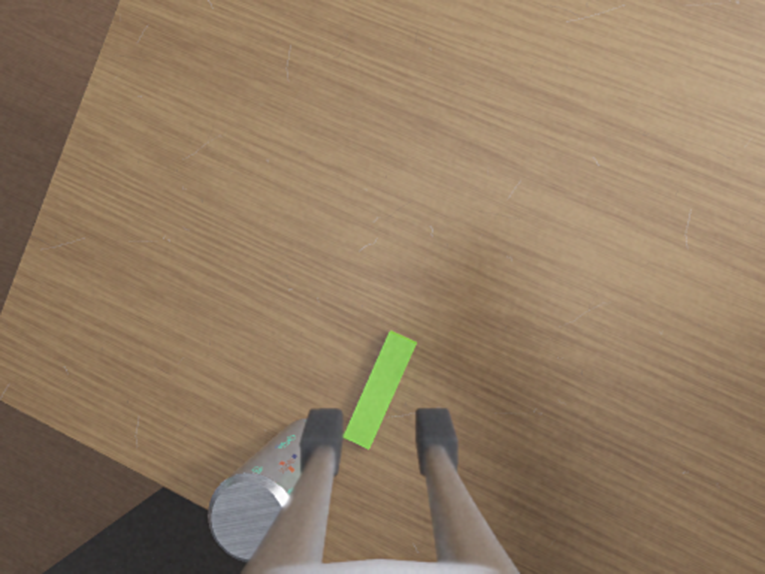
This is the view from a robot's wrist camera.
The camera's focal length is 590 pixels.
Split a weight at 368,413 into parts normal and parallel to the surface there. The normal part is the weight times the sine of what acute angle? About 90°
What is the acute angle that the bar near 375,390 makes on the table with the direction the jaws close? About 66°
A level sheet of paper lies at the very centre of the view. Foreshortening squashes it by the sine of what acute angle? About 81°
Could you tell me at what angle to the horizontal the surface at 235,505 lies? About 0°
